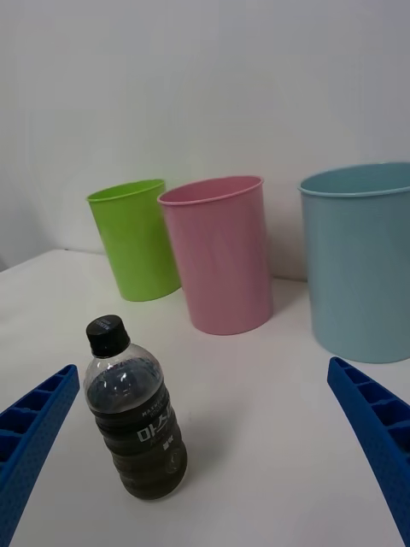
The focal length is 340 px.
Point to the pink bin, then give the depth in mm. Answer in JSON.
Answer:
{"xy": [219, 253], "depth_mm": 474}

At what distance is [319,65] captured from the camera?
0.478 metres

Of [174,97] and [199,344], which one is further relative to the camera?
[174,97]

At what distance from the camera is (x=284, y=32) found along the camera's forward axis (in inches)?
19.07

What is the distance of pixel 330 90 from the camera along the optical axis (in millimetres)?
485

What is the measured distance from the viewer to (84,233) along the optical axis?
3.373 feet

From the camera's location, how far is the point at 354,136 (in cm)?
49.4

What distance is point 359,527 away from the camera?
0.265m

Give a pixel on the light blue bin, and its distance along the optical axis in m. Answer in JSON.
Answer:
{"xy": [363, 261], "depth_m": 0.370}

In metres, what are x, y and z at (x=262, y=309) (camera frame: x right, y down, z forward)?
(0.097, 0.053, 0.534)

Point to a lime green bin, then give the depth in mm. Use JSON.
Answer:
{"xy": [134, 239], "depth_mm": 637}

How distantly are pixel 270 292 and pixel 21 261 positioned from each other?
4.004 feet

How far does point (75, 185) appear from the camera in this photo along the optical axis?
944mm

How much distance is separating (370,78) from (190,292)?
1.294 feet

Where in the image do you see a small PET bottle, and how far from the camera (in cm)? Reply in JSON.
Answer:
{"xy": [134, 412], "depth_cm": 27.1}

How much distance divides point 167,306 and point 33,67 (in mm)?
702

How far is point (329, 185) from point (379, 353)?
234 millimetres

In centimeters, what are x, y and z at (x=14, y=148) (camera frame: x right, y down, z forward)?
(-59.1, -40.3, 104.7)

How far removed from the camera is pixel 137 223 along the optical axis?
626 mm

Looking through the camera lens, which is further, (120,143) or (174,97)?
(120,143)

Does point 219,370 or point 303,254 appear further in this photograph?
point 303,254
